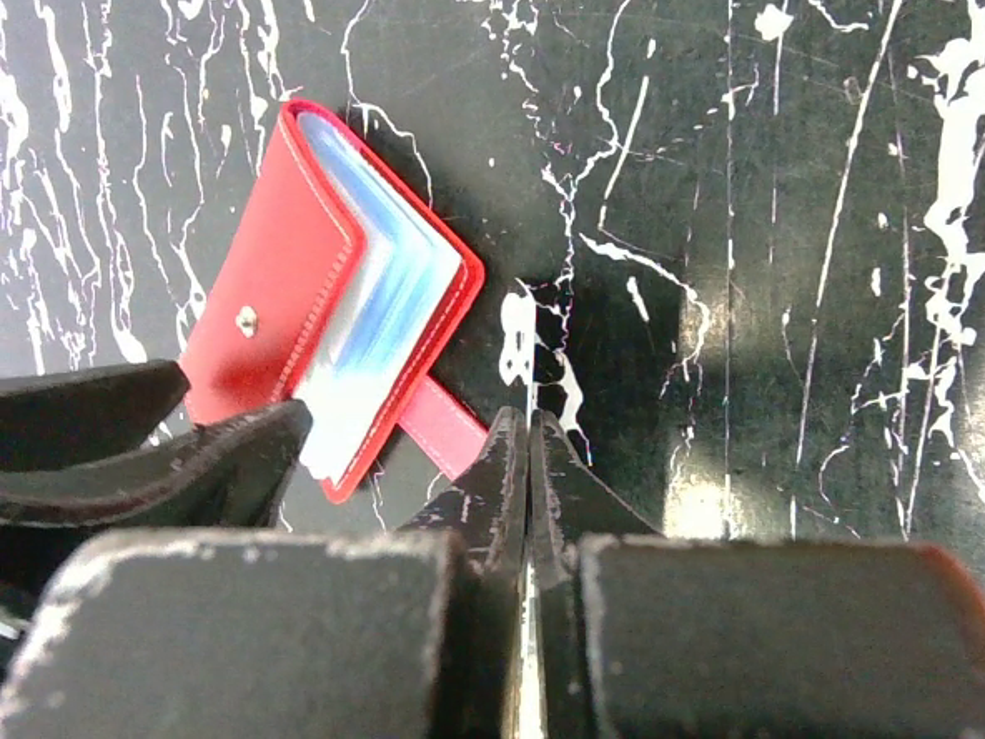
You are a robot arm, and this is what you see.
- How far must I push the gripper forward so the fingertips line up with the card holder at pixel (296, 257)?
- 5.1 centimeters
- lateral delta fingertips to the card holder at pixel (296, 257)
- 6.3 centimeters left
